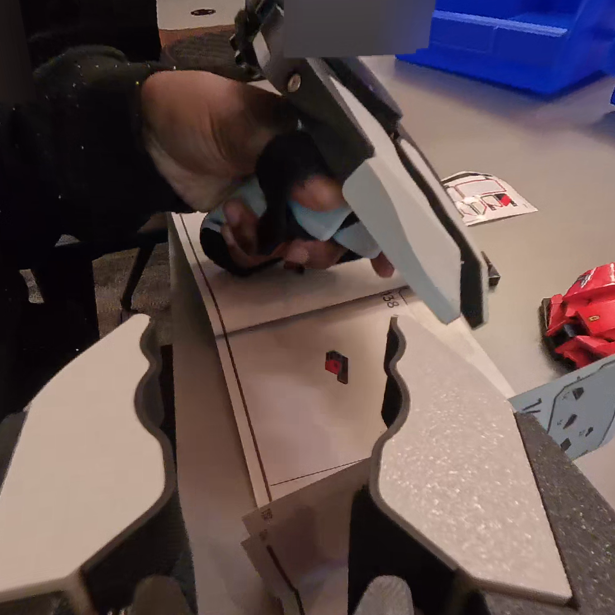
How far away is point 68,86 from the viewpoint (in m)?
0.224

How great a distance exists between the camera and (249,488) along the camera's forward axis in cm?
17.4

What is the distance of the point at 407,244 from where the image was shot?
0.145m

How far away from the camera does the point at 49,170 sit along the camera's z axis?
9.50 inches

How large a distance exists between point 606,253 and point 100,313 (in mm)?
1263

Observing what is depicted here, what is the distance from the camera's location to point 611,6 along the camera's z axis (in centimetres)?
41.4

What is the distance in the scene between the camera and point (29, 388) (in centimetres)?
23.6

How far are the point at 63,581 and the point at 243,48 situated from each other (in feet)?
0.726

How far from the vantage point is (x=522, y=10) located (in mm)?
649

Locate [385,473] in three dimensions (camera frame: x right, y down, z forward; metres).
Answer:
(0.013, 0.029, 0.075)

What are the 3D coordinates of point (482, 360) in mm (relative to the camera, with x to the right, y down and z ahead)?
(85, 28, 223)

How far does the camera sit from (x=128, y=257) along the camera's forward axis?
1.480 meters

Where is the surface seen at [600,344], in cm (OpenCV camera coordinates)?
(13.0, 1.8, 20.8)

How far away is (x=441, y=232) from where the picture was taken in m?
0.149
